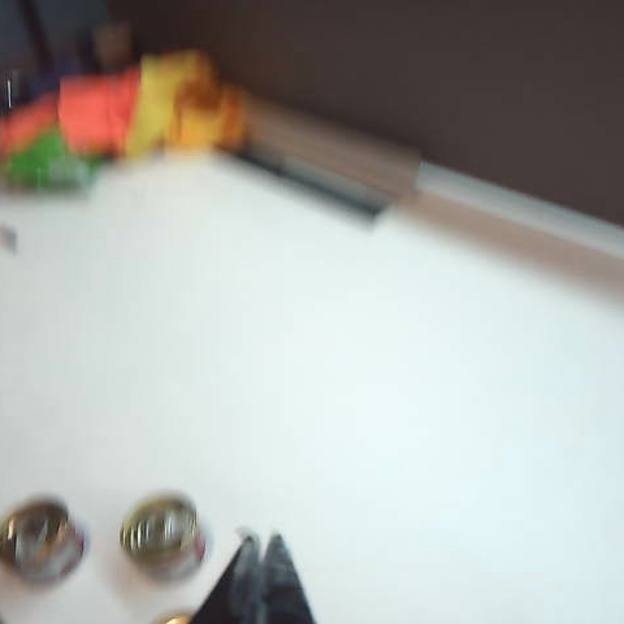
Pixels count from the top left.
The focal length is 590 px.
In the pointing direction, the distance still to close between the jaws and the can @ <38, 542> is 20.4 centimetres.
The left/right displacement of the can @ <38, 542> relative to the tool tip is 19.5 centimetres left.
